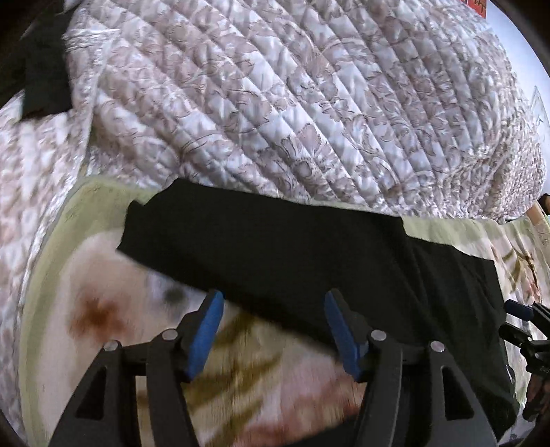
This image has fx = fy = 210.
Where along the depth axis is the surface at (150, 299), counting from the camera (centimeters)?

15.6 centimeters.

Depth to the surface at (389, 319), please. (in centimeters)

17.3 centimeters.

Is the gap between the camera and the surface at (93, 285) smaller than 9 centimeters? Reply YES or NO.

NO.

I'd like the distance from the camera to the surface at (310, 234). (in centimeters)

21.8 centimeters.

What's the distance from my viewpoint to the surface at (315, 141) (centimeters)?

26.0 centimeters.

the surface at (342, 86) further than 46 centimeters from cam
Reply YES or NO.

NO.

